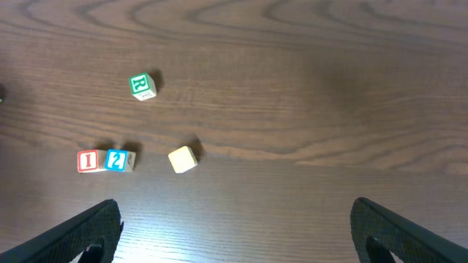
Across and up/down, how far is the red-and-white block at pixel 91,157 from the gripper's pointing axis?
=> Left 207 millimeters, down 109 millimeters.
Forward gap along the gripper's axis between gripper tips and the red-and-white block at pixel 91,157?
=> Approximately 225 millimeters.
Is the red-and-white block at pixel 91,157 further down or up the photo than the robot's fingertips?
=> Up.
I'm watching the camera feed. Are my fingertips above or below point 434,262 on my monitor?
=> Above.
